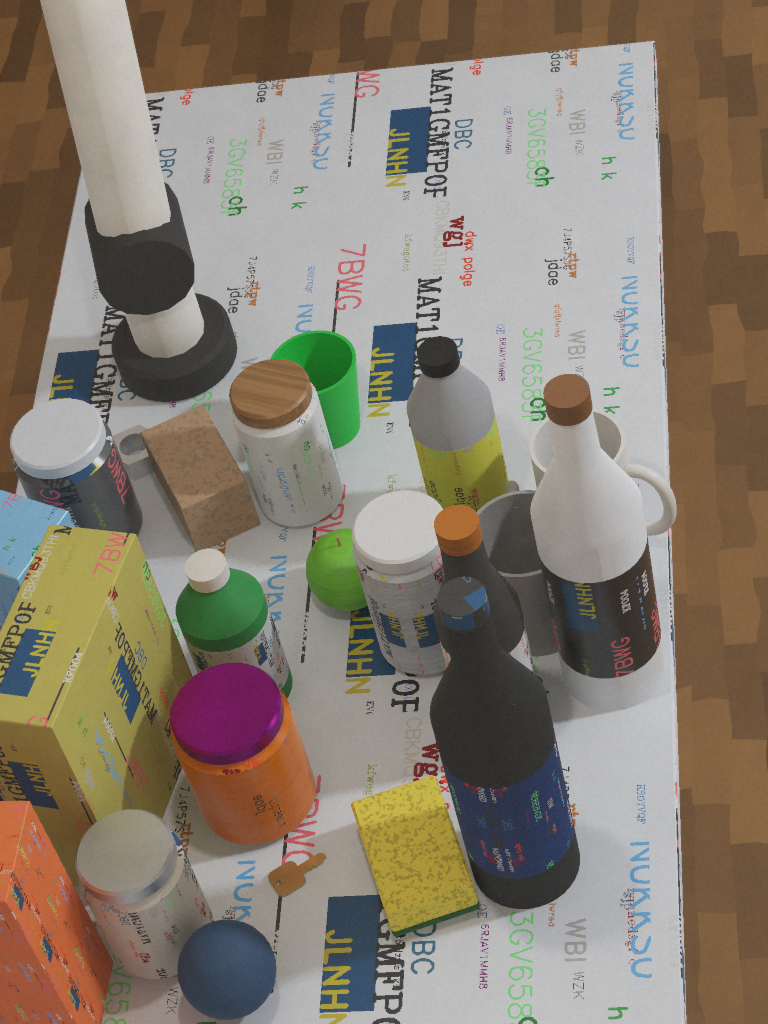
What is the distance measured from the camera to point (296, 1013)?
1.60 metres

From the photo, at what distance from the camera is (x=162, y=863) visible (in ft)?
5.13

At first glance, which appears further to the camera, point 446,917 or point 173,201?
point 173,201

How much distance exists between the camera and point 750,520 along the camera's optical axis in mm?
2618

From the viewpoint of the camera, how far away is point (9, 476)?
9.386 feet

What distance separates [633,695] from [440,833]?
182mm

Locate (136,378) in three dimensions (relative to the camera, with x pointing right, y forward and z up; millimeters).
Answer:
(-207, 1987, 112)

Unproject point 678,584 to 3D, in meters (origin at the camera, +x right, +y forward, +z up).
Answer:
(0.320, 2.578, -0.079)

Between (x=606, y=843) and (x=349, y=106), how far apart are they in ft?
2.79

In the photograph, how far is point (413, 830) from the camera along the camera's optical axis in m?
1.64

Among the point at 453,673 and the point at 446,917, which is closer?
the point at 453,673

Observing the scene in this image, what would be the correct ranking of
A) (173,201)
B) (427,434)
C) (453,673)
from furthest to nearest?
(173,201) → (427,434) → (453,673)

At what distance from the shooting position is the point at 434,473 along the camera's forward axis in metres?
1.79

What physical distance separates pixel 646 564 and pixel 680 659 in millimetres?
902

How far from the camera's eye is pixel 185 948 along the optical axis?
5.206 ft

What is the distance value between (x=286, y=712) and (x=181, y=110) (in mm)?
808

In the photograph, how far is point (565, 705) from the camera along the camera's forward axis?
173.0cm

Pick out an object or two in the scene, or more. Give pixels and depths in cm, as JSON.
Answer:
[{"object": "bottle", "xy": [229, 619], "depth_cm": 169.1}, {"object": "key", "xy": [293, 874], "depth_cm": 167.2}]
